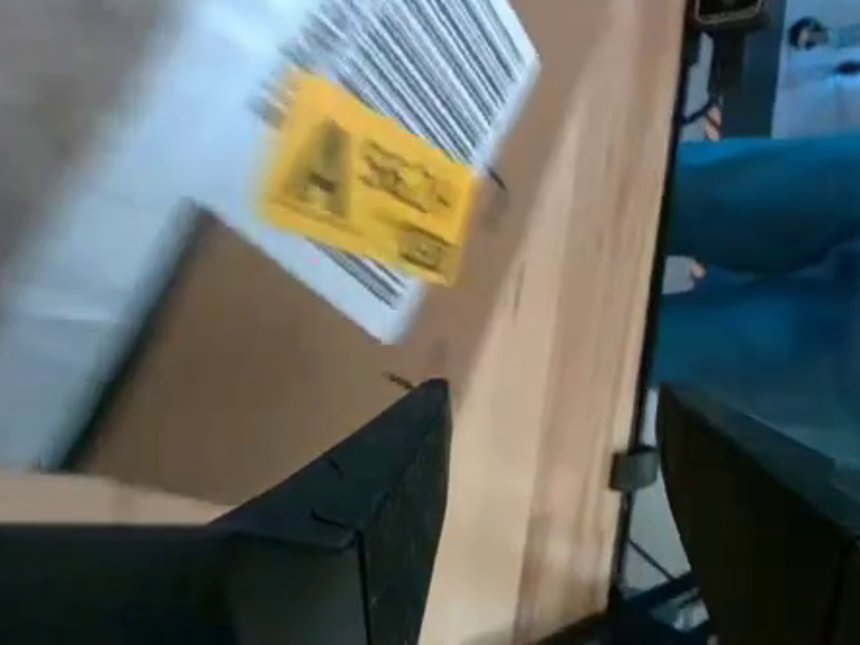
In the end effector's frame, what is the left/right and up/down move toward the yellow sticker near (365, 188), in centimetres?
Left: 5.8 cm / up: 1.1 cm
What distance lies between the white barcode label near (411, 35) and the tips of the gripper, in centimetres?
21.1 cm
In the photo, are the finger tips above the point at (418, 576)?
Yes
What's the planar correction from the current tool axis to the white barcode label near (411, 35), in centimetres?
Left: 4.0 cm / up: 7.2 cm
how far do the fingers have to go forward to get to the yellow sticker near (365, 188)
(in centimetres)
16.2 cm
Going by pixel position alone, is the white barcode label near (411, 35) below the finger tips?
No
